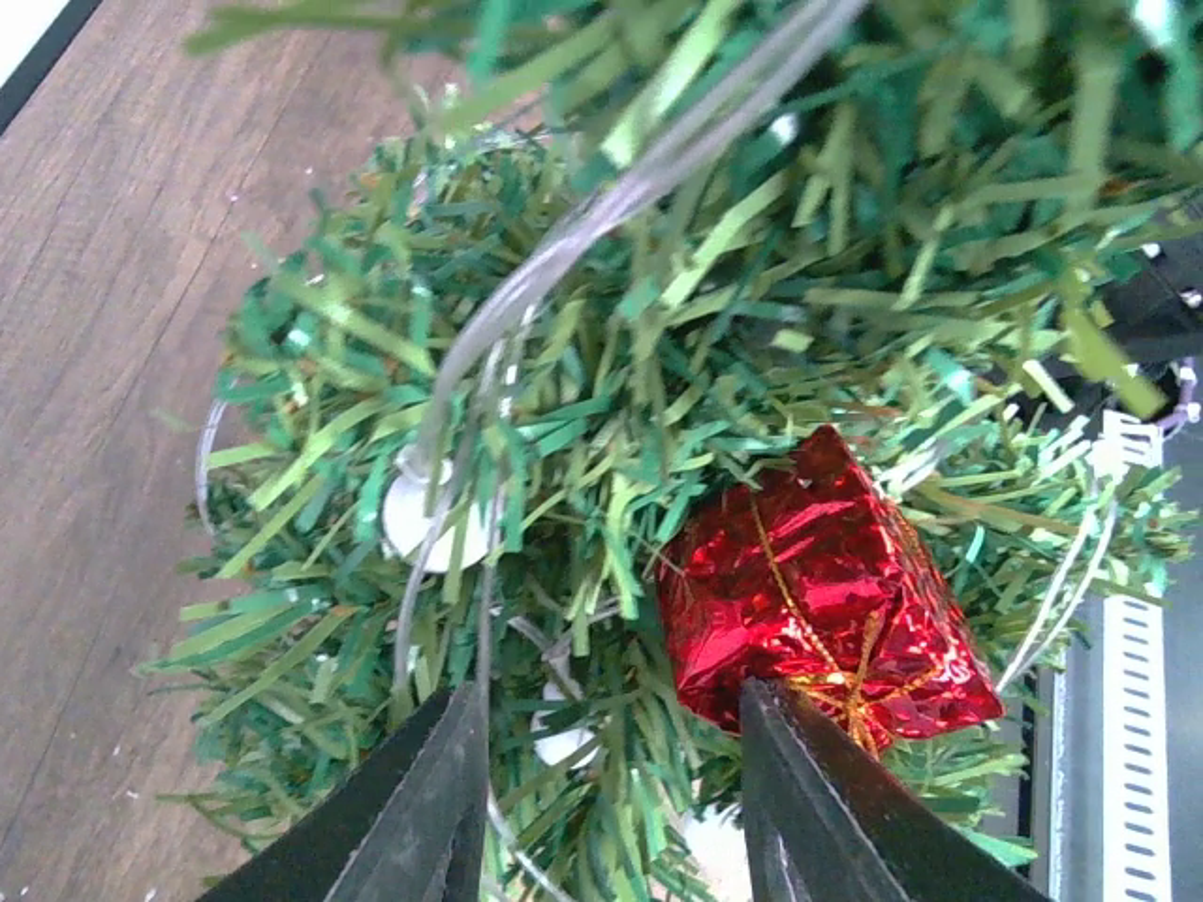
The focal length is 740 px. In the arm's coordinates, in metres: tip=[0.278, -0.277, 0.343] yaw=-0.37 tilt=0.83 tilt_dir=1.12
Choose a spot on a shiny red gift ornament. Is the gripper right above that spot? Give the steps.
Shiny red gift ornament: at (799, 581)
Going straight down, the gripper lands at: (602, 731)
Error right in the picture ≈ 0.023 m
Error up in the picture ≈ 0.016 m
Picture right, in the arm's axes = (cos(yaw), sin(yaw)) = (cos(-0.37), sin(-0.37)) = (0.932, -0.362)
Picture up, in the arm's axes = (-sin(yaw), cos(yaw)) = (0.362, 0.932)
Move = error right · picture right + error up · picture up = 0.023 · (0.932, -0.362) + 0.016 · (0.362, 0.932) = (0.027, 0.007) m
New position = tip + move = (0.278, -0.277) + (0.027, 0.007) = (0.305, -0.270) m
Distance to move = √(0.027² + 0.007²) = 0.028 m
Lined up (within 0.02 m)? 0.028 ≥ 0.02, so no
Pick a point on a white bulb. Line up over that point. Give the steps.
White bulb: at (406, 525)
Going straight down, the gripper lands at: (602, 731)
Error right in the picture ≈ -0.026 m
Error up in the picture ≈ 0.023 m
Picture right, in the arm's axes = (cos(yaw), sin(yaw)) = (cos(-0.37), sin(-0.37)) = (0.932, -0.362)
Picture up, in the arm's axes = (-sin(yaw), cos(yaw)) = (0.362, 0.932)
Move = error right · picture right + error up · picture up = -0.026 · (0.932, -0.362) + 0.023 · (0.362, 0.932) = (-0.016, 0.031) m
New position = tip + move = (0.278, -0.277) + (-0.016, 0.031) = (0.262, -0.246) m
Distance to move = √((-0.016)² + 0.031²) = 0.035 m
Already lined up (within 0.02 m)? 0.035 ≥ 0.02, so no
